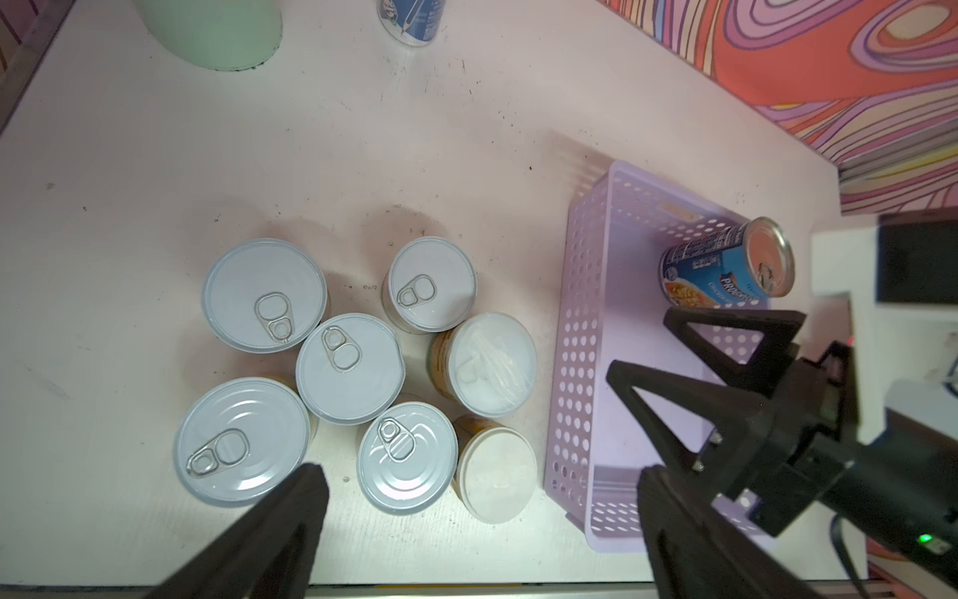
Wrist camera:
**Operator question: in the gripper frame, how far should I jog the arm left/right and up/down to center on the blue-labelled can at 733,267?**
The sideways and vertical offset from the gripper's axis to the blue-labelled can at 733,267 is 28 cm to the right and 5 cm down.

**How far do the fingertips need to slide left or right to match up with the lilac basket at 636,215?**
20 cm to the right.

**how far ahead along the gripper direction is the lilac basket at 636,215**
Still 35 cm.

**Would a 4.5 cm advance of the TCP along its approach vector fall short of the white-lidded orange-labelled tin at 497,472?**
Yes

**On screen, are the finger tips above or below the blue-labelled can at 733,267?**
The finger tips appear below the blue-labelled can at 733,267 in the image.

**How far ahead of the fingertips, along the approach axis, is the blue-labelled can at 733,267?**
Approx. 28 cm.

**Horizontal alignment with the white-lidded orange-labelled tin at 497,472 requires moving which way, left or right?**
From what I can see, right.

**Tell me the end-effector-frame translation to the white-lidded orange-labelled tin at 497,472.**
Shift 1 cm to the right, 14 cm down and 11 cm forward.

